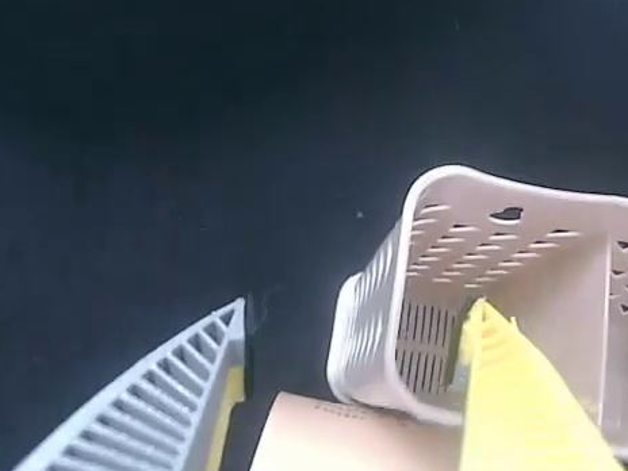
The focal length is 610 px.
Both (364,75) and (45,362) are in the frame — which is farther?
(364,75)

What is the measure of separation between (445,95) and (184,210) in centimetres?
16.8

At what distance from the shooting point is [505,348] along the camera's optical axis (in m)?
0.11

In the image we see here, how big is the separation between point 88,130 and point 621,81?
320 millimetres

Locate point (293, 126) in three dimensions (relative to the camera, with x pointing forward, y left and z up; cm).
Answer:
(35.4, 1.2, 6.3)

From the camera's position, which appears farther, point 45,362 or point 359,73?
point 359,73

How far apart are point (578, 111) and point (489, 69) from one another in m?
0.06

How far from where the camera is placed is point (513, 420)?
94 mm

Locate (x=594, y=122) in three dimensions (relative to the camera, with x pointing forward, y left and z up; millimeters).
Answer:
(373, -170, 69)

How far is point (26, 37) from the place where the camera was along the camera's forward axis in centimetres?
35.5

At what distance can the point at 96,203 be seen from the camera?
334 millimetres

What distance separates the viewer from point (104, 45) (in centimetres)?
35.7

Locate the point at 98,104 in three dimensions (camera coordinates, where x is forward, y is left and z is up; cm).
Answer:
(34.8, 12.2, 7.4)

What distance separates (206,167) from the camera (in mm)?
344

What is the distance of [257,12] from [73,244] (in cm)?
17.2

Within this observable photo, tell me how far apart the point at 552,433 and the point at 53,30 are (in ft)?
1.17

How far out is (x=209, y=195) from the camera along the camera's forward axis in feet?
1.12

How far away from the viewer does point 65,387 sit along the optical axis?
311 millimetres

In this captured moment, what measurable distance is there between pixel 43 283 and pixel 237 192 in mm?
111

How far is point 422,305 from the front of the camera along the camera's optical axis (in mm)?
336

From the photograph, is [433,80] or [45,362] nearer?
[45,362]
